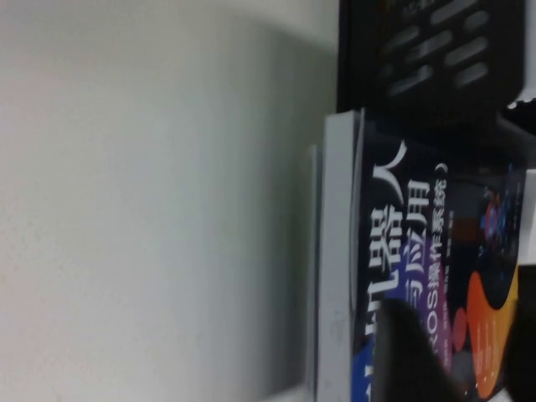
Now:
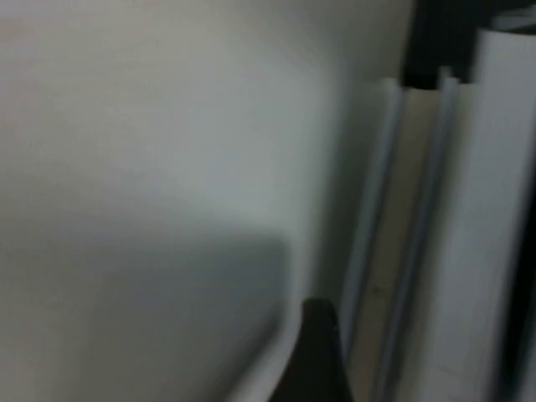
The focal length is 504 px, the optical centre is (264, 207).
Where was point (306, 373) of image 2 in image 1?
on the gripper
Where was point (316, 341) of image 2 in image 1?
on the gripper
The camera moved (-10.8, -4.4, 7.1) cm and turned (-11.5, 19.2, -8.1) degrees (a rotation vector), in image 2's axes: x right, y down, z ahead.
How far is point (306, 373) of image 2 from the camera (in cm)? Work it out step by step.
Match in image 1: it moves with the camera, so can't triangulate
Depth by eye: about 7.9 cm
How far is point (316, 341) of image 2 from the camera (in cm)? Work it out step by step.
Match in image 1: it moves with the camera, so can't triangulate
Depth by eye: about 8.9 cm
